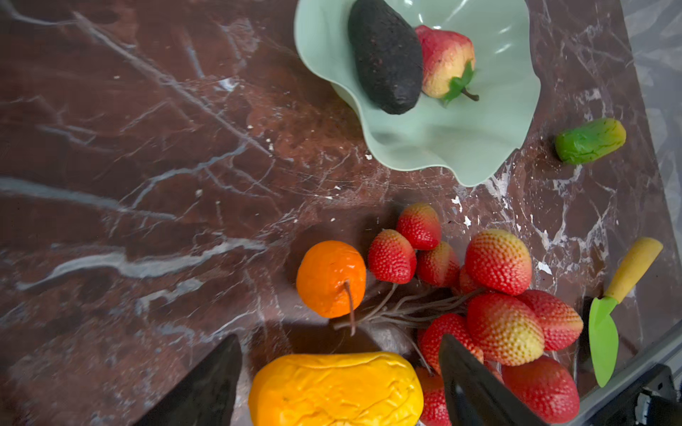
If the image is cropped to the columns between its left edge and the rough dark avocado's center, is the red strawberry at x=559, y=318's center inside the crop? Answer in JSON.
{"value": "no"}
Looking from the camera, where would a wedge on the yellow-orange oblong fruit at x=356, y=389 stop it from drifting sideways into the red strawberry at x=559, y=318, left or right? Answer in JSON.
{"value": "right"}
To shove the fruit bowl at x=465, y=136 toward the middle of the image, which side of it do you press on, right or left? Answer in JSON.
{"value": "right"}
